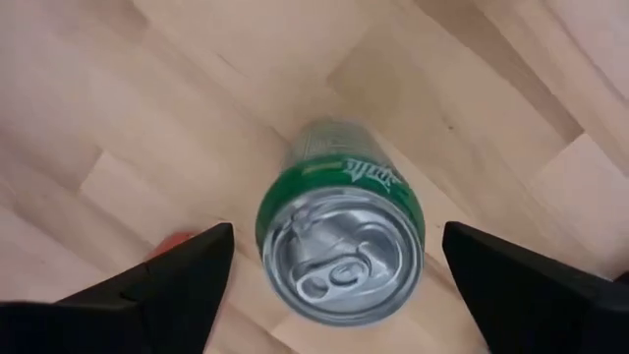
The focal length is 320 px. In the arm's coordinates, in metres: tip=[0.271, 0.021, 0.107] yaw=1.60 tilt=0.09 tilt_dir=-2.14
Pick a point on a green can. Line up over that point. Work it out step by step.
Green can: at (341, 247)
Spot straight below the gripper: (342, 233)
Offset right in the picture ≈ -0.001 m
Offset up in the picture ≈ 0.002 m
Picture right, in the arm's axes = (cos(yaw), sin(yaw)) = (cos(1.60), sin(1.60)) = (-0.029, 1.000)
Picture up, in the arm's axes = (-sin(yaw), cos(yaw)) = (-1.000, -0.029)
Move = offset right * picture right + offset up * picture up = -0.001 * (-0.029, 1.000) + 0.002 * (-1.000, -0.029) = (-0.002, -0.001) m
Target = tip + move = (0.271, 0.021) + (-0.002, -0.001) = (0.269, 0.020) m
Length of the move = sqrt((-0.002)^2 + (-0.001)^2) = 0.002 m
Lined up to begin with (within 0.02 m)? 0.002 < 0.02, so yes
